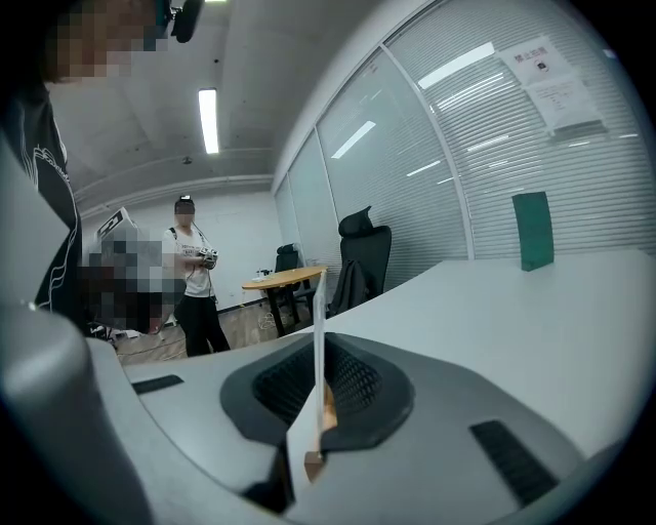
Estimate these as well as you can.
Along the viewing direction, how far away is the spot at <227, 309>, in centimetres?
311.0
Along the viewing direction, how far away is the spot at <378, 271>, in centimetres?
87.0
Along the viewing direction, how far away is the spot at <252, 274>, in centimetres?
338.5
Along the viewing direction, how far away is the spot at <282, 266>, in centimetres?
312.9
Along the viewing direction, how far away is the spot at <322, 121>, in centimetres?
140.6
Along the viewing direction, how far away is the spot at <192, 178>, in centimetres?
272.8
